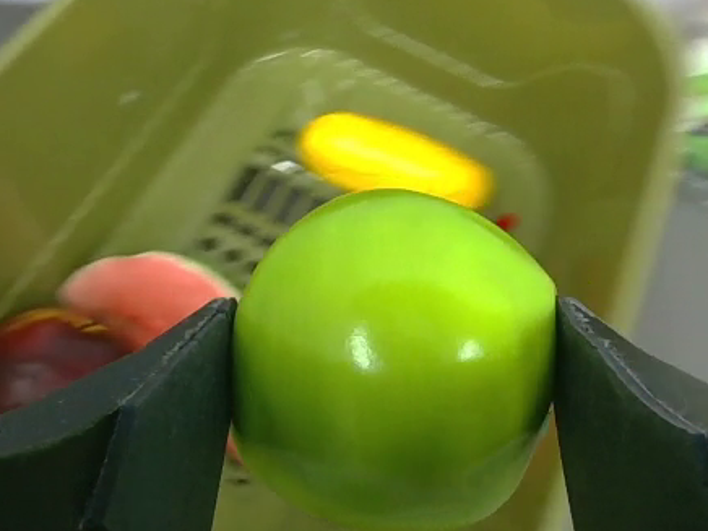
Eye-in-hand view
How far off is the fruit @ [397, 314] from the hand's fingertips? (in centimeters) 2.9
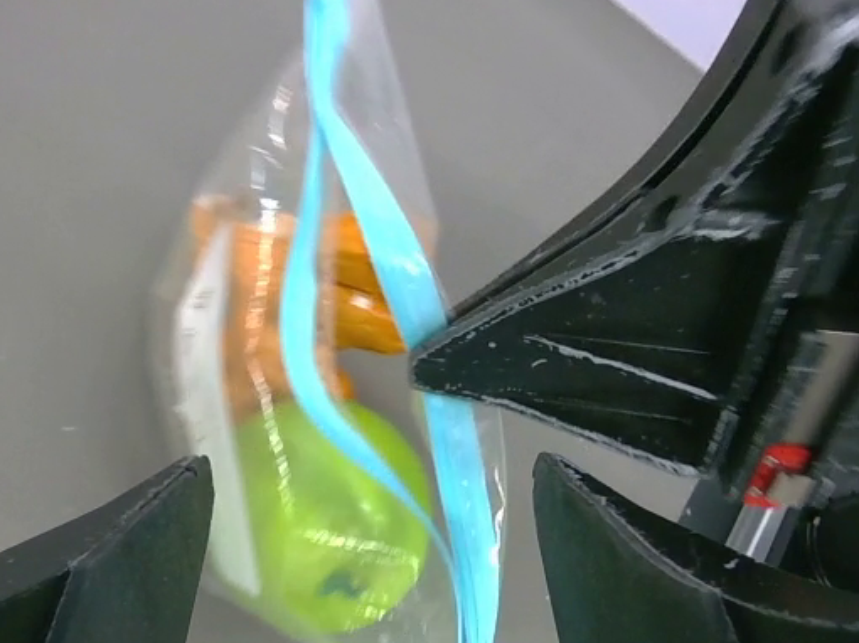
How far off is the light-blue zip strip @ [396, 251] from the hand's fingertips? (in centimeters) 5.4
